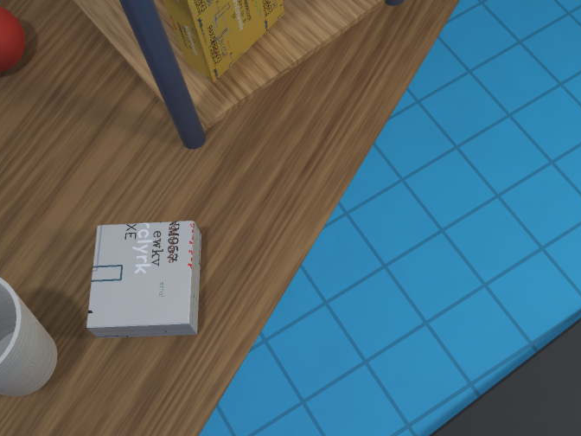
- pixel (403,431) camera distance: 20.2 inches
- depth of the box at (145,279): 21.5 inches
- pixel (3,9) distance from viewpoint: 25.5 inches
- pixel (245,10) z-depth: 24.2 inches
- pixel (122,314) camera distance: 21.1 inches
